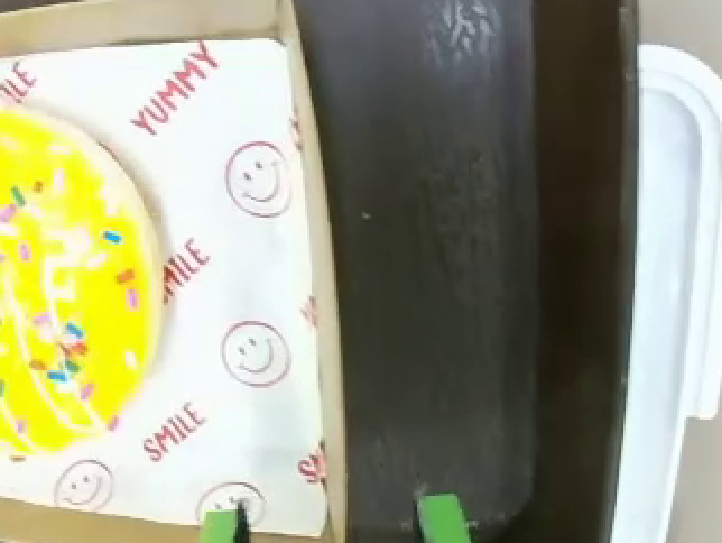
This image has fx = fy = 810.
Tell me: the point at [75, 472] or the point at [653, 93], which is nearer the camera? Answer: The point at [75, 472]
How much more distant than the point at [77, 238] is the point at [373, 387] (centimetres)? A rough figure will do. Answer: 5 cm
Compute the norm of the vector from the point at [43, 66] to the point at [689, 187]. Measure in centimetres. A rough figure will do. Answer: 29 cm
